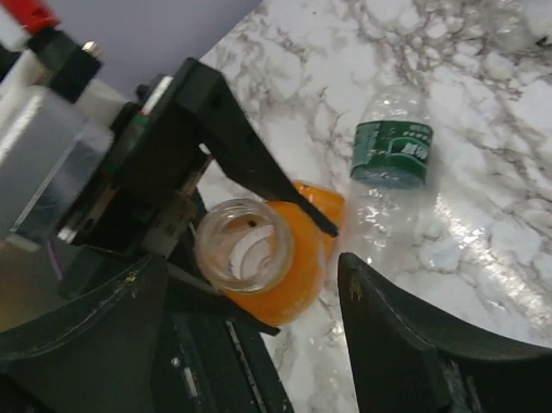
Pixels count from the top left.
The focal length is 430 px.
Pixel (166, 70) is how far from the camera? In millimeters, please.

About 740 mm.

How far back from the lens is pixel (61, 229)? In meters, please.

0.169 m, roughly.

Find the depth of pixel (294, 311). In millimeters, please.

Somewhere near 201 mm.

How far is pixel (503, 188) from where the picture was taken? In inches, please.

15.4 in.

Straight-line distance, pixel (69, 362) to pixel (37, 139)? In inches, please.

approx 2.5 in

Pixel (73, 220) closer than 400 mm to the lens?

yep

